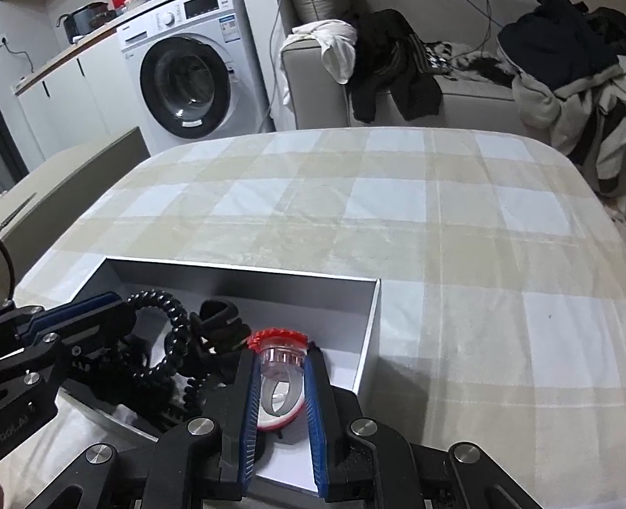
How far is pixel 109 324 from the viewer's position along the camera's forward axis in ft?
0.465

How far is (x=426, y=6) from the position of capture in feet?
3.658

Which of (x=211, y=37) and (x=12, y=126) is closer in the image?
(x=211, y=37)

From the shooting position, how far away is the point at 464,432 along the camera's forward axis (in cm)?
14.7

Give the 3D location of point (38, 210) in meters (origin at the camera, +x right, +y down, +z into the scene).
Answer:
(-0.432, -0.079, 0.403)

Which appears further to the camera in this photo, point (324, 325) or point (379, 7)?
point (379, 7)

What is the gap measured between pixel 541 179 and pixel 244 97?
3.930ft

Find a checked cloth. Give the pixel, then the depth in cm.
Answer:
[438,233], 27.1 cm

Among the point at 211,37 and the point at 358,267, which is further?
the point at 211,37

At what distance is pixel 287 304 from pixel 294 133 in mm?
384

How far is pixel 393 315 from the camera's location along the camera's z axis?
0.214 m

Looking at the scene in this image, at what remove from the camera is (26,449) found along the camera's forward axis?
0.150 metres

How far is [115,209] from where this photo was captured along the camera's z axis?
413 mm

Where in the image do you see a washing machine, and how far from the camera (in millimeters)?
(191, 79), 1278 millimeters

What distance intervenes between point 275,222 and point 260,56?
3.738 ft

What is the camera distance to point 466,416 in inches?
6.03

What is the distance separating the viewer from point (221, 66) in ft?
3.644

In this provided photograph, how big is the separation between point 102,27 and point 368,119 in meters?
1.363

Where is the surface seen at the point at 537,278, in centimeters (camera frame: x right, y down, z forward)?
(17.2, 1.6, 21.5)
